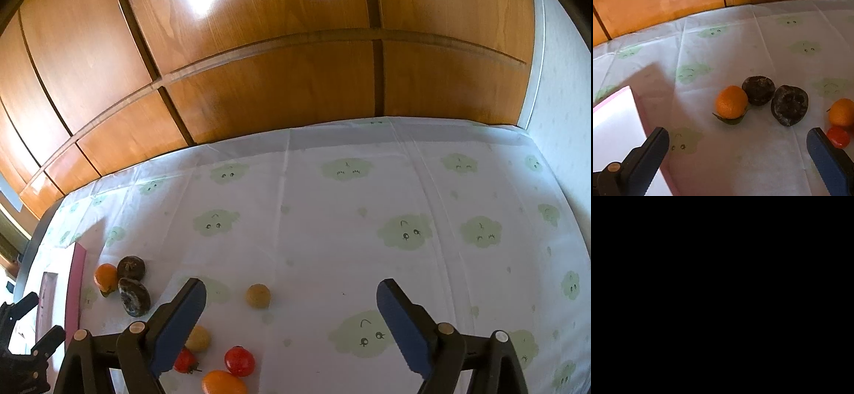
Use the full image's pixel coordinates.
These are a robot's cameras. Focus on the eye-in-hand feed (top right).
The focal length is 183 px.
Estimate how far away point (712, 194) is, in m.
0.169
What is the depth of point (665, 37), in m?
0.386
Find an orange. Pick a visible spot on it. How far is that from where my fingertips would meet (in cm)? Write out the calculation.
Where the fingertips would meet: pixel (737, 123), depth ≈ 13.1 cm
Orange: pixel (731, 102), depth ≈ 21.2 cm
Ahead = object depth - fingertip depth = 21.2 - 13.1 = 8.1 cm
Right of the fingertips ≈ -0.7 cm
Down from the fingertips ≈ -0.5 cm
Total distance = √(ahead² + right² + down²) = √(8.1² + (-0.7)² + (-0.5)²) = 8.1 cm
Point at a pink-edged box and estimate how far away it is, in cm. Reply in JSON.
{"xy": [612, 137], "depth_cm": 22.4}
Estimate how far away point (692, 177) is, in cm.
18.4
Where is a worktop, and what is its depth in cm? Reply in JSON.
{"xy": [757, 169], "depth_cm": 18.5}
